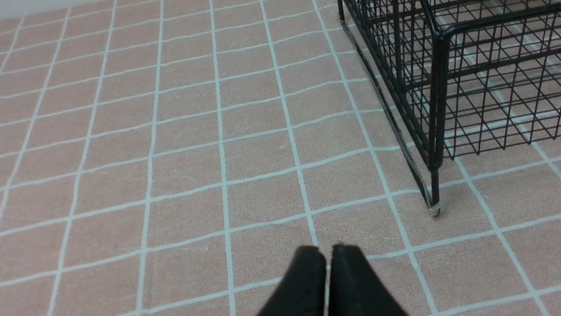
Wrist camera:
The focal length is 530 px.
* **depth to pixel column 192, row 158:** 36 cm
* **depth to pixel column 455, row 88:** 36 cm
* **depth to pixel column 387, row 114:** 36 cm
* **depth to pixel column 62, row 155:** 39 cm
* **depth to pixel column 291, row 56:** 44 cm
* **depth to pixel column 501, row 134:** 32 cm
